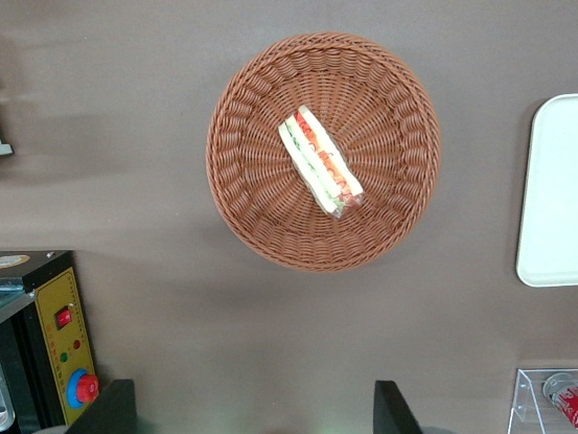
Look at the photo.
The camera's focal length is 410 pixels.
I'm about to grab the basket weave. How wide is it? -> approximately 28.8 cm
